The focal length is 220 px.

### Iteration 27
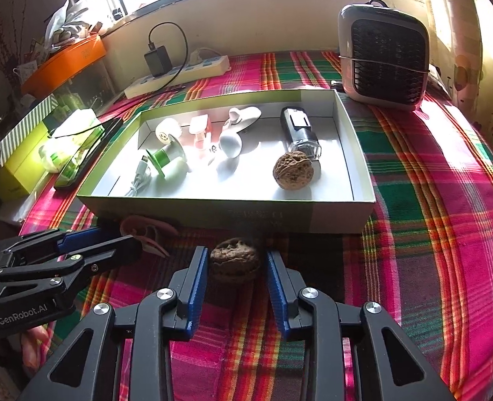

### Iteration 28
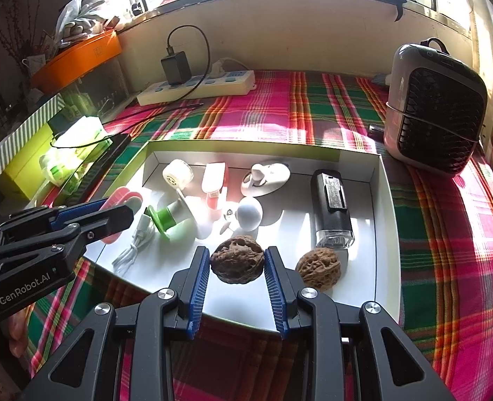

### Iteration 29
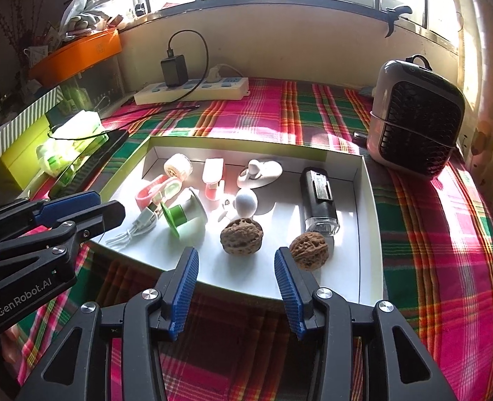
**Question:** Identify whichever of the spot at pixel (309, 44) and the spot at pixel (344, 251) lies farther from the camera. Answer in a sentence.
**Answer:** The spot at pixel (309, 44) is deeper.

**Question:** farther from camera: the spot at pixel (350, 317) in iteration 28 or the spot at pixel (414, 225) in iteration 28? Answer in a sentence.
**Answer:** The spot at pixel (414, 225) in iteration 28 is farther.

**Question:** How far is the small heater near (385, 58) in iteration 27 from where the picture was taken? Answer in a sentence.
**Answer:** The small heater near (385, 58) in iteration 27 sits about 166 mm away.

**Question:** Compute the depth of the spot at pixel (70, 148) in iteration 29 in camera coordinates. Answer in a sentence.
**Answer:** It's about 267 mm away.

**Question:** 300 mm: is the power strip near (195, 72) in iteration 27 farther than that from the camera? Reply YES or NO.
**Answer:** YES

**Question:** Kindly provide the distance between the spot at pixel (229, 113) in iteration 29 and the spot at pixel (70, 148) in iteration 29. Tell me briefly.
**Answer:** Approximately 286 mm.

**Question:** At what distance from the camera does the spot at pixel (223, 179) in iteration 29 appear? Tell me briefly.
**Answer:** 216 mm, roughly.

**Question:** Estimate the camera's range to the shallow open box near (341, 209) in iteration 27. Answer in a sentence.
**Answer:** I'd say 112 mm.

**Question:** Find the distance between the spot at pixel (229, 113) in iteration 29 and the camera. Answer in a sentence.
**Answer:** Its depth is about 335 mm.

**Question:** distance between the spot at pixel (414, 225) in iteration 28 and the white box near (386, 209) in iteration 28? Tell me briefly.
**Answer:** Roughly 52 mm.

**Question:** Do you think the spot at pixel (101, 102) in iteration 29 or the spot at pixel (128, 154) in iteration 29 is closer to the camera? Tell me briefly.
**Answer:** Looks like the spot at pixel (128, 154) in iteration 29.

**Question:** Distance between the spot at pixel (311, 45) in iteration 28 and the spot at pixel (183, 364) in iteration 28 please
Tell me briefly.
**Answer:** Approximately 541 mm.

